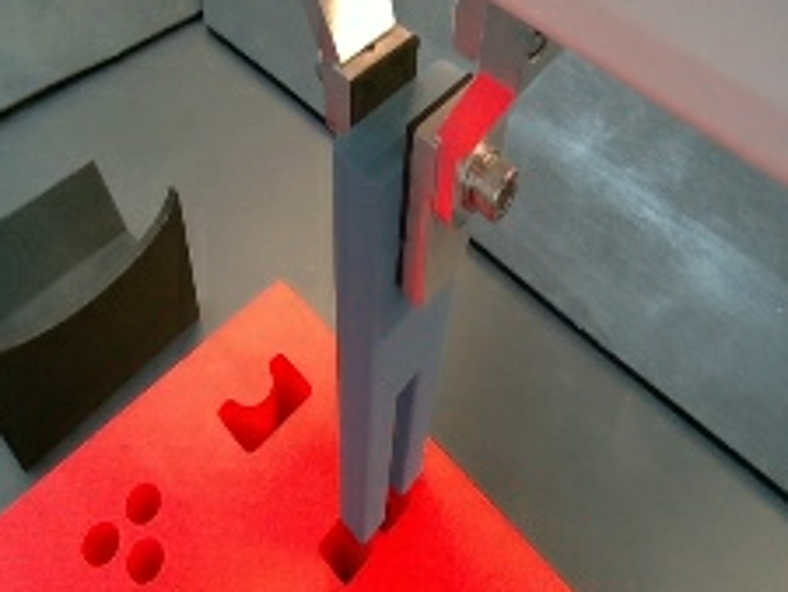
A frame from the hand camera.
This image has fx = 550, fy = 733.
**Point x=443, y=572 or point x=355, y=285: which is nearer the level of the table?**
point x=443, y=572

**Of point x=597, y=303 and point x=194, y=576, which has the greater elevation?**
point x=194, y=576

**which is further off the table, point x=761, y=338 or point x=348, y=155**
point x=348, y=155

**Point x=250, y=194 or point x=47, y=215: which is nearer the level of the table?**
point x=250, y=194

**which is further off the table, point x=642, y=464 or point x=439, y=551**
point x=439, y=551

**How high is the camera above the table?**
271 mm

